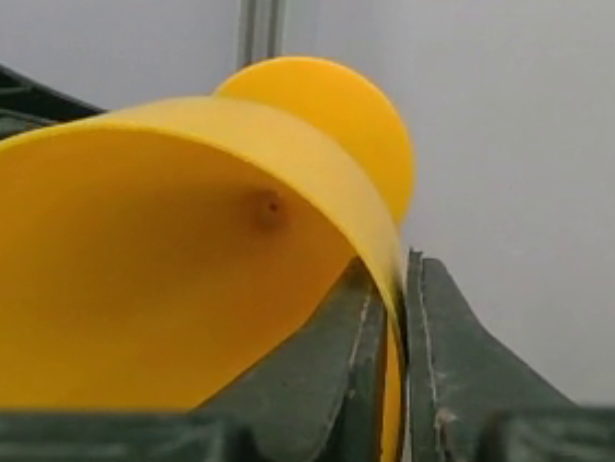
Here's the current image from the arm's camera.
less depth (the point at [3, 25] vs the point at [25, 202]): point at [25, 202]
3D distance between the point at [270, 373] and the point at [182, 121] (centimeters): 5.0
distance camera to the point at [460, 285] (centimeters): 74.6
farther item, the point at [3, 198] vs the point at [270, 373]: point at [3, 198]
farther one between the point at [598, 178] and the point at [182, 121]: point at [598, 178]
